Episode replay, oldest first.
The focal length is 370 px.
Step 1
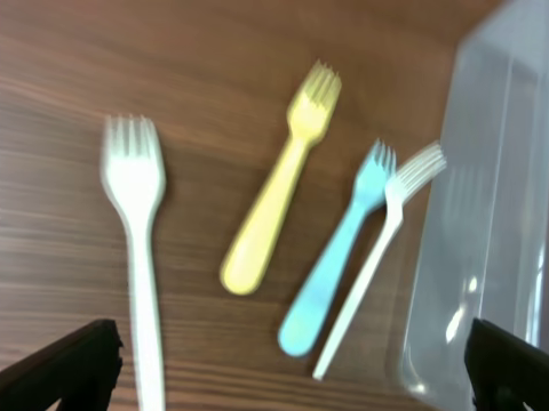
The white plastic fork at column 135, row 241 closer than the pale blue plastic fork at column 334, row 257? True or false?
True.
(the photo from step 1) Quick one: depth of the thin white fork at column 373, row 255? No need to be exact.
About 238 mm from the camera.
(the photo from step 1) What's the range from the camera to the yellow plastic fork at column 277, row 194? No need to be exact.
231 mm from the camera.
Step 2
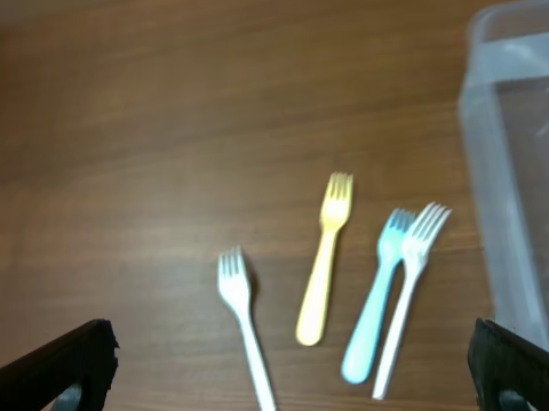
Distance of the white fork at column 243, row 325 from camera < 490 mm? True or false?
True.
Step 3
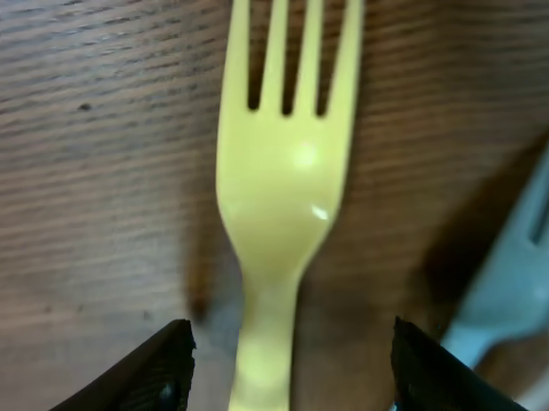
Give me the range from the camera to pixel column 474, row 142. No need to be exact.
Around 75 mm.
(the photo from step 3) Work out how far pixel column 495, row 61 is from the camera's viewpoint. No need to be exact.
It's roughly 67 mm from the lens.
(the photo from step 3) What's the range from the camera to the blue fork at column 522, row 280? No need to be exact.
About 79 mm from the camera.
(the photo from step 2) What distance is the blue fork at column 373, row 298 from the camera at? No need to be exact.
It's 323 mm away.
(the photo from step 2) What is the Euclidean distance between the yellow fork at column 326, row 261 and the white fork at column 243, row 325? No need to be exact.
It's about 96 mm.
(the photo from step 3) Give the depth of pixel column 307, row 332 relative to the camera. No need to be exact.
I'd estimate 105 mm.
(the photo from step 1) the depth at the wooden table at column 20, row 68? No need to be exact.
It's about 212 mm away.
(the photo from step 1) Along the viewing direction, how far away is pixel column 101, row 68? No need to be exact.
225 mm from the camera.
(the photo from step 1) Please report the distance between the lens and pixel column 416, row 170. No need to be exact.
Pixel column 416, row 170 sits about 264 mm away.
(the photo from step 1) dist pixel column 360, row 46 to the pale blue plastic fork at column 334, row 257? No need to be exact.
About 169 mm, straight-line.
